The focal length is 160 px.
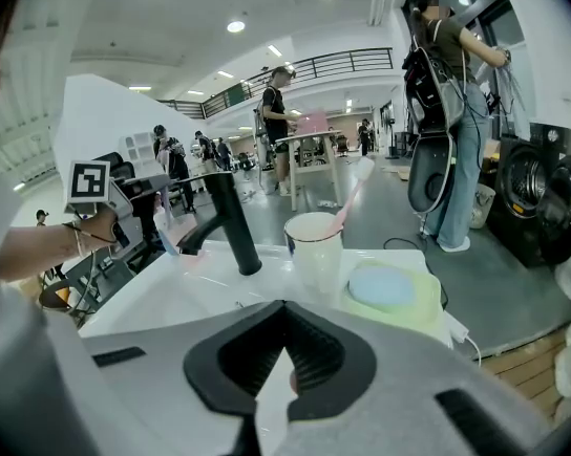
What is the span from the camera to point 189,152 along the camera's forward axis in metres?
3.917

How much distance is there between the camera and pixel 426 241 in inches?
34.14

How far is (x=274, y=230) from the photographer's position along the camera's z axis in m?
1.449

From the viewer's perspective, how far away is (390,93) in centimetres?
377.0

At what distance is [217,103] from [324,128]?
242.43 inches

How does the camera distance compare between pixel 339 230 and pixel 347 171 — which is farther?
pixel 347 171

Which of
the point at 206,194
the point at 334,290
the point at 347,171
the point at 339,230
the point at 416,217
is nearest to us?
the point at 339,230

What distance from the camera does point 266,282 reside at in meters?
0.258

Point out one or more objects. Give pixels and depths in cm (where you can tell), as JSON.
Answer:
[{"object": "pink toothbrush", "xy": [352, 197]}, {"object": "clear cup", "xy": [316, 252]}, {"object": "black faucet", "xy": [231, 222], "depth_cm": 23.3}]

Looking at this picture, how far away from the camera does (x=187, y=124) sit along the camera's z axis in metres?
3.834

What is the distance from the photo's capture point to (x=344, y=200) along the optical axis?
67.58 inches

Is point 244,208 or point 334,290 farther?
point 244,208

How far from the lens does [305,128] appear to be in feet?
4.748

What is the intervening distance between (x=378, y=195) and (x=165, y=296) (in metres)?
2.029

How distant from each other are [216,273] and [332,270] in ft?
0.739

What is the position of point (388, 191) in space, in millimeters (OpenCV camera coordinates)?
(1294, -453, 1738)

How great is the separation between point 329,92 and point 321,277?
6.158m

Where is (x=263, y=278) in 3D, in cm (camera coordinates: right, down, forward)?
(-3.7, 8.8, 26.7)
